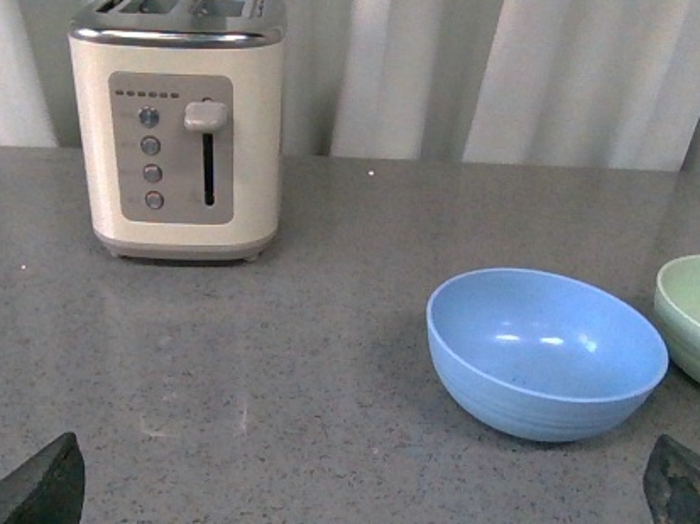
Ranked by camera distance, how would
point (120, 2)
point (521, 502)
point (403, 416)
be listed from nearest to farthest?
point (521, 502) → point (403, 416) → point (120, 2)

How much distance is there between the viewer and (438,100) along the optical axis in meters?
0.79

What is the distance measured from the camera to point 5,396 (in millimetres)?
380

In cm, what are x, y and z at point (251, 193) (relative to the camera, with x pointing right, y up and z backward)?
(-7.4, 5.1, -50.6)

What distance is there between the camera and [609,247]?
631mm

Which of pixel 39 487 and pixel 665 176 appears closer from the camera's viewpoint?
pixel 39 487

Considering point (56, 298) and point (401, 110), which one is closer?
point (56, 298)

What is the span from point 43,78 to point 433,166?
17.58 inches

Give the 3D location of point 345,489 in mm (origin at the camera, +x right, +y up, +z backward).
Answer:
(-2, -118, -342)

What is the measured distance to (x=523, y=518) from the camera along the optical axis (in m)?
0.34

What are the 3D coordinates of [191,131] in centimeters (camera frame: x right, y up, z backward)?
(-11.0, 9.1, -47.0)

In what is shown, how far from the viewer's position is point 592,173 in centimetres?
81.0

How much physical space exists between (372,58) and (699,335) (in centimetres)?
46.0

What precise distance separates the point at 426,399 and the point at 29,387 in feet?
0.79

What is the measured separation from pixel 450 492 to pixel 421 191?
41.9 cm

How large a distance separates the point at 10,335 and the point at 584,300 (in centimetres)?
37.8

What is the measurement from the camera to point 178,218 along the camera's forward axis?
50.3 cm

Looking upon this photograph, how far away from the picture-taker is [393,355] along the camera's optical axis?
1.480 feet

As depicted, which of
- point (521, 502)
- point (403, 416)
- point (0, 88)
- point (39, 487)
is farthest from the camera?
point (0, 88)

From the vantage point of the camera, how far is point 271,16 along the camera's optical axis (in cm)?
51.5

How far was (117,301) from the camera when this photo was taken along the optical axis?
19.02 inches

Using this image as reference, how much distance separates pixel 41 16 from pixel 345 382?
0.55 m

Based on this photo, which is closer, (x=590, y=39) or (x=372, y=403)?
(x=372, y=403)
